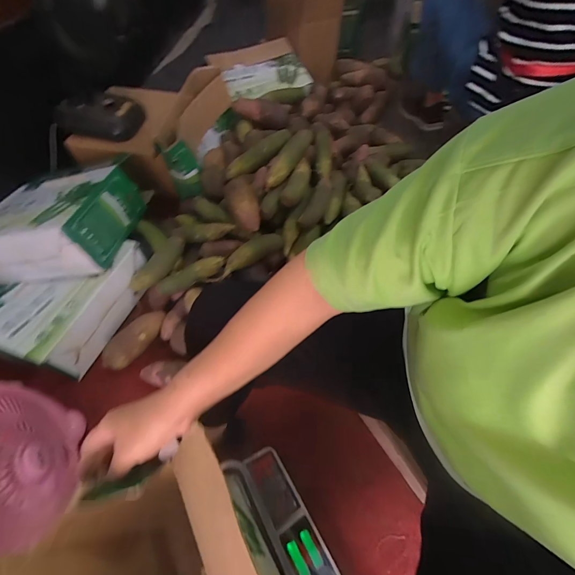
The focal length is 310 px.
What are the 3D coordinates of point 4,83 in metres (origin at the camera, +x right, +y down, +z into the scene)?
(-0.962, -0.692, 1.055)

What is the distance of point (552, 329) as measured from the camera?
0.566ft

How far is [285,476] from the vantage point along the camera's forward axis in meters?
0.636

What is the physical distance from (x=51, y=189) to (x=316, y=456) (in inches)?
38.15

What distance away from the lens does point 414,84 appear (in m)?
1.282

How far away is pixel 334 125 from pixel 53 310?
41.50 inches

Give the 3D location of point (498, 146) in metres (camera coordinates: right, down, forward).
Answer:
(0.123, -0.083, 0.181)

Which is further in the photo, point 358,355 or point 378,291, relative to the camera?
point 358,355

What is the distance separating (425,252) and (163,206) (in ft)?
3.526

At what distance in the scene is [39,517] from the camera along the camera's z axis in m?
0.510

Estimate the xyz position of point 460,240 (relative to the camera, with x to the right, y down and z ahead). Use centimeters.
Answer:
(11.4, -3.1, 20.5)

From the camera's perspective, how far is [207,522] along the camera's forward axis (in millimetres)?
285

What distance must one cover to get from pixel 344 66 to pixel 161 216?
3.552ft

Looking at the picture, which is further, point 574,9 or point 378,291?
point 574,9

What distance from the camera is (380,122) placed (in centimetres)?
126.0

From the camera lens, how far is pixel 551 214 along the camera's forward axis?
0.166 metres

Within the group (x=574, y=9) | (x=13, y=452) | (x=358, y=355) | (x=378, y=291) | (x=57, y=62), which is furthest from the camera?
(x=57, y=62)

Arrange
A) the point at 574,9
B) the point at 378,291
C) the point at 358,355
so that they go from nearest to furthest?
the point at 378,291 < the point at 358,355 < the point at 574,9

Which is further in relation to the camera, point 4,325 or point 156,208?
point 156,208

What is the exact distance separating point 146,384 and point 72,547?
0.471 m

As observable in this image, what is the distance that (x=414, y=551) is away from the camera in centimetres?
58.9

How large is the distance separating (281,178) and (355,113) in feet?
2.245

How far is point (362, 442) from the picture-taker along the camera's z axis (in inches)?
26.64
